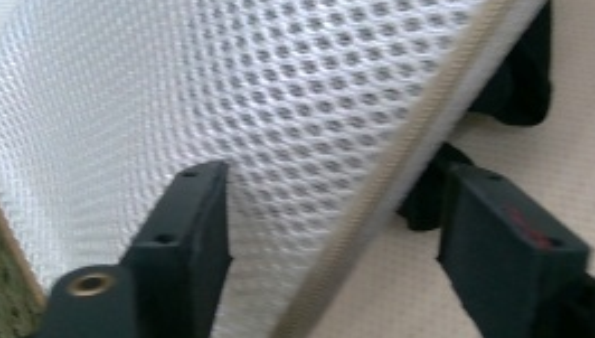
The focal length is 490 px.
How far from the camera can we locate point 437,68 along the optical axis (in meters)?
0.096

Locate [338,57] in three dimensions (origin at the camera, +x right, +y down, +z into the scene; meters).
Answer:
(0.009, -0.025, 0.108)

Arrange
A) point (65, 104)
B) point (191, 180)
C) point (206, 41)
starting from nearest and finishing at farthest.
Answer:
point (191, 180)
point (206, 41)
point (65, 104)

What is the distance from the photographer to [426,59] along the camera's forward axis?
0.319 ft

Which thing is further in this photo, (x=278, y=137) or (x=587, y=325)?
(x=278, y=137)

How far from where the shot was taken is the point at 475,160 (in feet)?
0.714

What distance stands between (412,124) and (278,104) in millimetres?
34

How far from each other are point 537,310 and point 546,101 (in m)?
0.138

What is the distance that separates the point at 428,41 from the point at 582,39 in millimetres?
181

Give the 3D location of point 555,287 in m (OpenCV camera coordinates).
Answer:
(0.037, 0.017, 0.070)

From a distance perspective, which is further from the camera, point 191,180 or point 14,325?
point 14,325

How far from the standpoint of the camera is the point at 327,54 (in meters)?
0.110

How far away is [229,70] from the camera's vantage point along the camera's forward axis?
0.127m

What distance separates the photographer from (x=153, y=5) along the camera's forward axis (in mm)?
152

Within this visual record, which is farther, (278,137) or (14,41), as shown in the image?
(14,41)

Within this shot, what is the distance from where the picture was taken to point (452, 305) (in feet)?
0.627

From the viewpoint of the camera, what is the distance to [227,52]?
0.129 metres

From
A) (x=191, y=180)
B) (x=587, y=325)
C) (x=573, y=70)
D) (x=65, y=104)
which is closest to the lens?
(x=587, y=325)

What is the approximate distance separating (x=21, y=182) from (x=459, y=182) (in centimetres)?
17.7

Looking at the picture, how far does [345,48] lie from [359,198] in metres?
0.033

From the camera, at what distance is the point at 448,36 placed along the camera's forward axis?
9.5cm

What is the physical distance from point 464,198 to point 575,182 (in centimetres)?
13.9

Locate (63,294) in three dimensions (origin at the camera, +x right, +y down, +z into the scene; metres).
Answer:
(-0.031, 0.017, 0.063)
